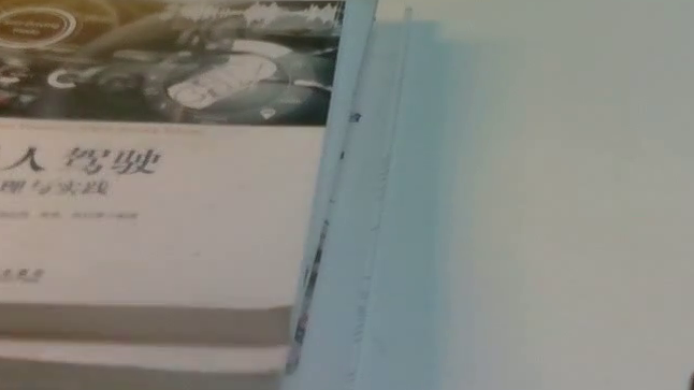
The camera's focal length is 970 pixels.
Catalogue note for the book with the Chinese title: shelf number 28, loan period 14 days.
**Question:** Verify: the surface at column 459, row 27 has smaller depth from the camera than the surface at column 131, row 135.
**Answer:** No

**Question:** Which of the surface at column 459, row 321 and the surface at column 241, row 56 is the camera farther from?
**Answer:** The surface at column 241, row 56

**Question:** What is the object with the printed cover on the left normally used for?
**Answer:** It is normally used for reading and learning about a subject.

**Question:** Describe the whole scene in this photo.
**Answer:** A book with Chinese characters and a dark picture of a car interior on its cover lies on the left. Next to it are pale, bluish edges that look like paper or another book, with a soft shadow beside them. The right side is a plain, pale surface, and the whole image is rather blurry.

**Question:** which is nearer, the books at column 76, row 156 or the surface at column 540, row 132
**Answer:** The books at column 76, row 156

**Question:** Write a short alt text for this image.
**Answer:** Blurry close-up of a book with a Chinese title beside pale bluish edges and a plain light surface.

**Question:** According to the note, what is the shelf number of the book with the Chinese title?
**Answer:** Shelf number 28

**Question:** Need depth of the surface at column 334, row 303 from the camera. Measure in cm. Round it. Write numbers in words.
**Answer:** Thirty centimetres

